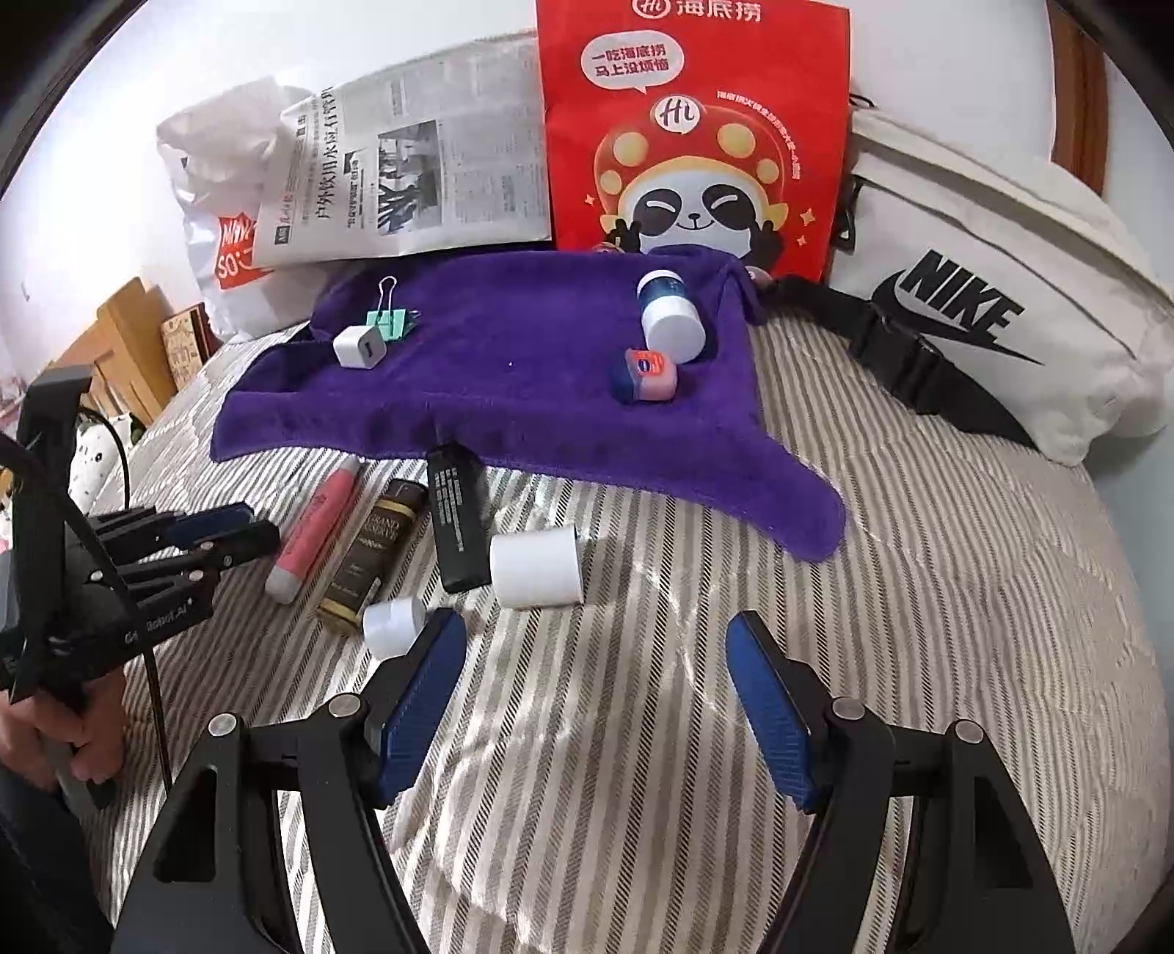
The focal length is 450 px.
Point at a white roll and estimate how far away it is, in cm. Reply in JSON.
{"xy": [532, 568], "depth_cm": 15.5}
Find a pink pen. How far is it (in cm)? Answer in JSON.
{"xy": [315, 521], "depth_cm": 19.2}
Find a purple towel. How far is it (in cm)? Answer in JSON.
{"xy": [515, 346], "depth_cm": 29.0}
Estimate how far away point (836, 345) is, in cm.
29.3
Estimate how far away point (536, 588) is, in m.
0.15
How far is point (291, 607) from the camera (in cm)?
17.2
